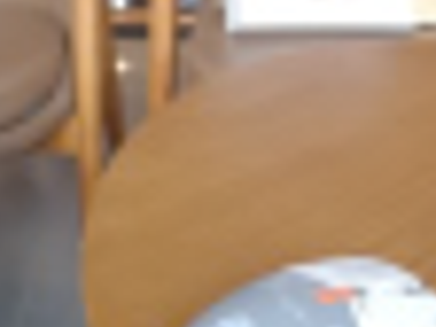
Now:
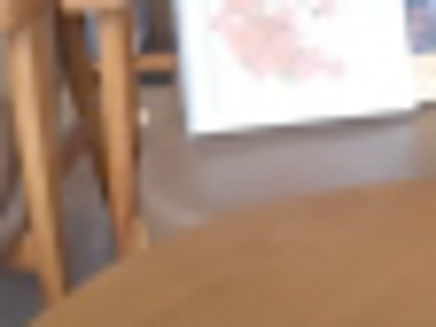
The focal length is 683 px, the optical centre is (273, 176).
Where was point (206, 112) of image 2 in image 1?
[243, 11]
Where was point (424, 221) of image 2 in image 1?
out of view
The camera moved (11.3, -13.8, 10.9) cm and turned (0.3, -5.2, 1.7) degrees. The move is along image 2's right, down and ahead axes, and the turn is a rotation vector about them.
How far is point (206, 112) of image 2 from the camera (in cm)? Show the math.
Match in image 1: (243, 11)
Lens distortion: small
Without the rotation = (243, 11) rotated by (-0.3, 5.2, -1.7) degrees = (300, 15)
Parallax in y = 15 - 112 = -97 px
Pixels from centre = 15 - 176 = -161 px
Depth = (focal length · move down - pixels from centre · move ahead) / parallax = (683 · (-13.8) - (-161) · 10.9) / (-97) = (-9425.4 - (-1754.9)) / (-97) = -7670.5 / (-97) = 79.1 cm
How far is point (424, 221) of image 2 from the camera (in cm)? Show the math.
Match in image 1: out of view, so can't triangulate
Depth by eye ≈ 47.9 cm
